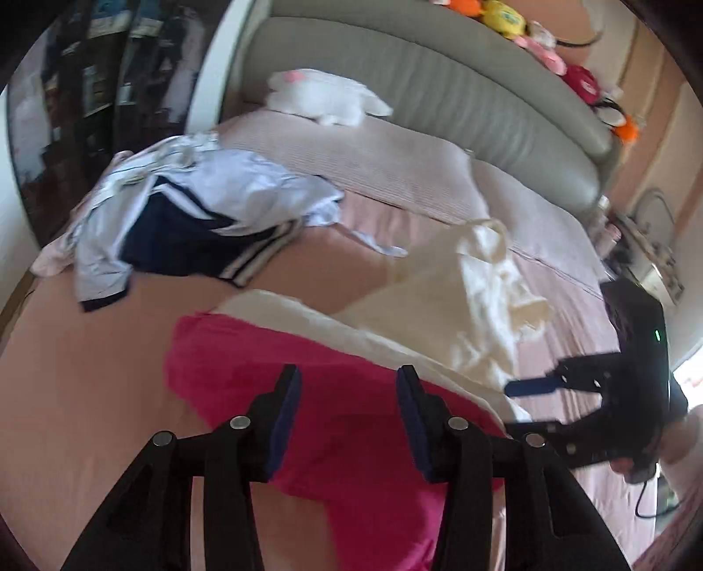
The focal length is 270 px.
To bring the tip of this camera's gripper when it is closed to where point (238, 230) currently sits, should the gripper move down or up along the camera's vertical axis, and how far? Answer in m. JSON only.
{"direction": "up", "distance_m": 0.117}

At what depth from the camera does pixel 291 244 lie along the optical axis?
0.352 meters

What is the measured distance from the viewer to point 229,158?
322 mm

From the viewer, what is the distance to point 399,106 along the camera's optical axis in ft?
2.130

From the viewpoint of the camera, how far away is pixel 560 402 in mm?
313

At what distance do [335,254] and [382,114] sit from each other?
503mm

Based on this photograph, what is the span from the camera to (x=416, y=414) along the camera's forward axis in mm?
81

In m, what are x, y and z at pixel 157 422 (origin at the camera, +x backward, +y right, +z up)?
(-0.171, -0.162, -0.105)

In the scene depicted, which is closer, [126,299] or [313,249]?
[126,299]

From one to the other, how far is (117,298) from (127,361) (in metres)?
0.082

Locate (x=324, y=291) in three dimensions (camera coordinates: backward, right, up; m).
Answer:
(-0.320, -0.026, 0.008)

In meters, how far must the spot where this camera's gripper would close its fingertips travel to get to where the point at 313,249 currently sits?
0.254

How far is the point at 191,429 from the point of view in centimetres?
18.0

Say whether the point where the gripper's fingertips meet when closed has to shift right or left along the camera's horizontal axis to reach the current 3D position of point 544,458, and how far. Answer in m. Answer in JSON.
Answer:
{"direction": "right", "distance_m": 0.056}

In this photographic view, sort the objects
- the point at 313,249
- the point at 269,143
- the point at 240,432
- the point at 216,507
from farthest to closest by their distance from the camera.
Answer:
the point at 269,143 → the point at 313,249 → the point at 240,432 → the point at 216,507

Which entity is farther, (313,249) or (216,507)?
(313,249)

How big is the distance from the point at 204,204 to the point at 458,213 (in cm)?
48.0

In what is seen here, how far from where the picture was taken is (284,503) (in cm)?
16.7

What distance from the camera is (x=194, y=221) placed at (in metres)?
0.268

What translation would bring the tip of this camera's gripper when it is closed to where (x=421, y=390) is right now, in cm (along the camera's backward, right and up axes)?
(3.9, 2.7, 0.2)

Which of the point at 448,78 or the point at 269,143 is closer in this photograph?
the point at 269,143

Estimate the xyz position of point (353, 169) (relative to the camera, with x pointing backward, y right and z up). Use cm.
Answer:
(-49.3, 1.3, 25.6)

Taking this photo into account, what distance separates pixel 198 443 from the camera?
6.6 centimetres

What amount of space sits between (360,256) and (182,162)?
0.278 meters

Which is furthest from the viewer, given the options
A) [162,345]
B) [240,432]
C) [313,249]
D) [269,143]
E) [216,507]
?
[269,143]

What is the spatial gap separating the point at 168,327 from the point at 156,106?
1.461 meters

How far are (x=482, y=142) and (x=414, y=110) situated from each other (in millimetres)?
249
